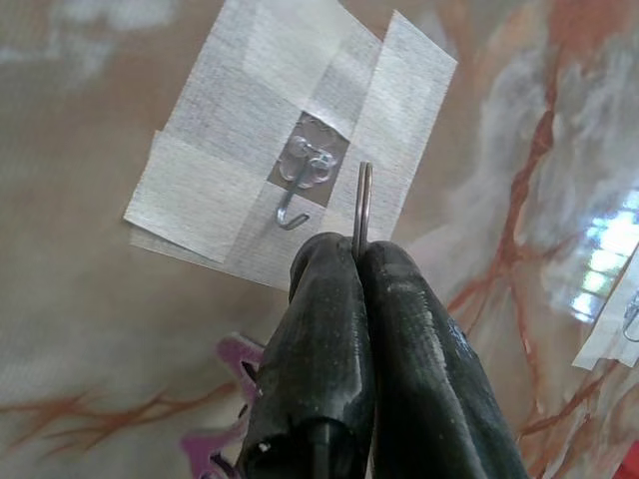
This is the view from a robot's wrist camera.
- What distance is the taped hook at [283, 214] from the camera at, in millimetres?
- approx. 134 mm
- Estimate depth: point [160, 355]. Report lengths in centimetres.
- approx. 13 cm
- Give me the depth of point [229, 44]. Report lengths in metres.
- approx. 0.11 m
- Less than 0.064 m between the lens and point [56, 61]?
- no
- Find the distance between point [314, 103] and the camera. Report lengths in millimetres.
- approx. 126 mm
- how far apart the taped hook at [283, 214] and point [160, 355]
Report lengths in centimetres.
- approx. 6 cm
